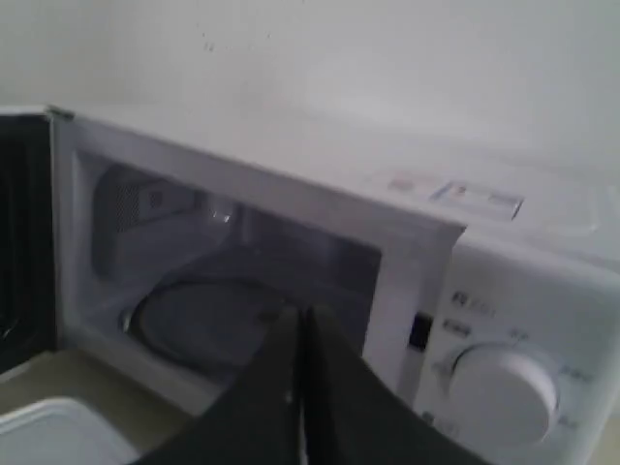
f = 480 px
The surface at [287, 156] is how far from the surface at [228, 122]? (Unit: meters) About 0.132 m
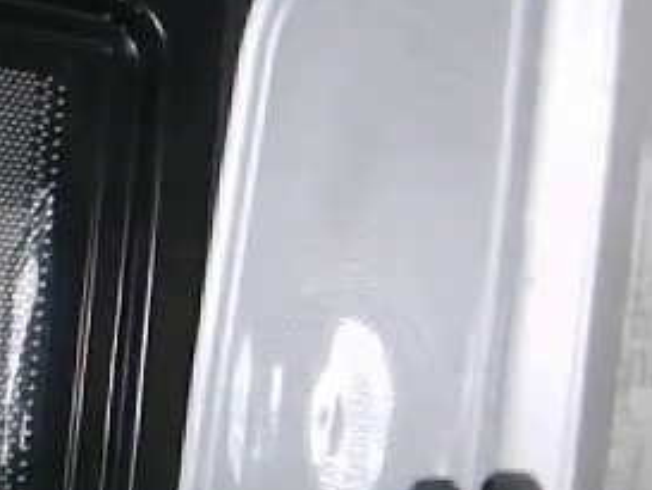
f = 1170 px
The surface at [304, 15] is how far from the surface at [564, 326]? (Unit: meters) About 0.119 m
